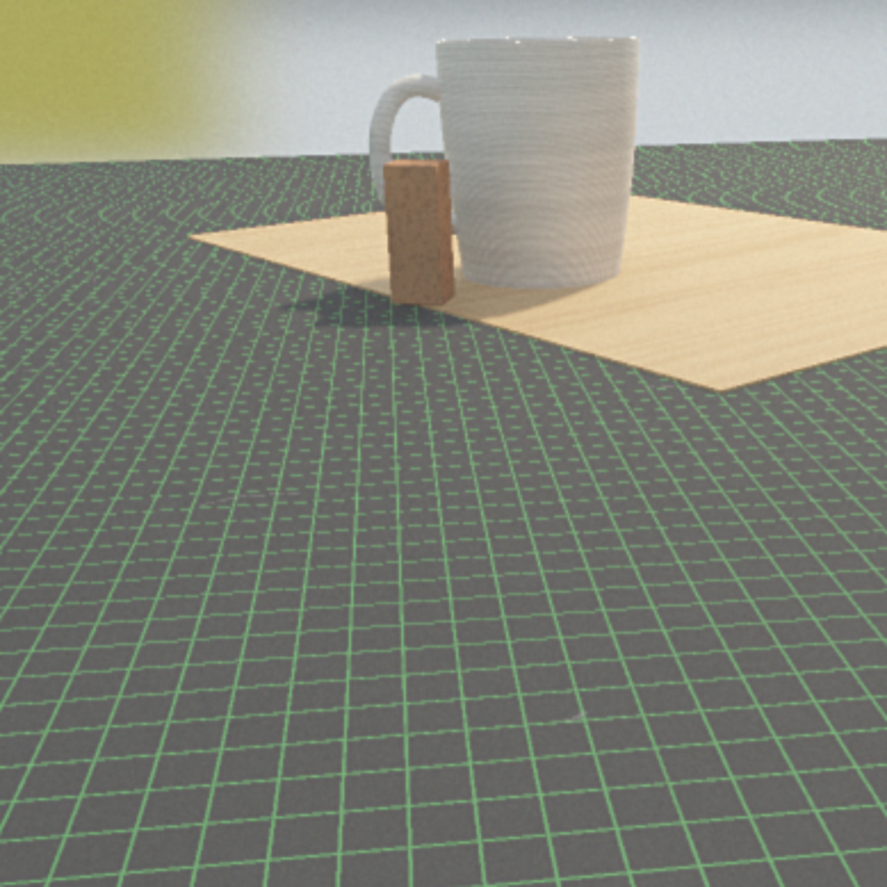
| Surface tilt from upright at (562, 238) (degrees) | 7 |
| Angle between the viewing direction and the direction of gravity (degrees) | 71 |
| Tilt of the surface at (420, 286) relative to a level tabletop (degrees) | 90 |
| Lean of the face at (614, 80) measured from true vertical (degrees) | 2 |
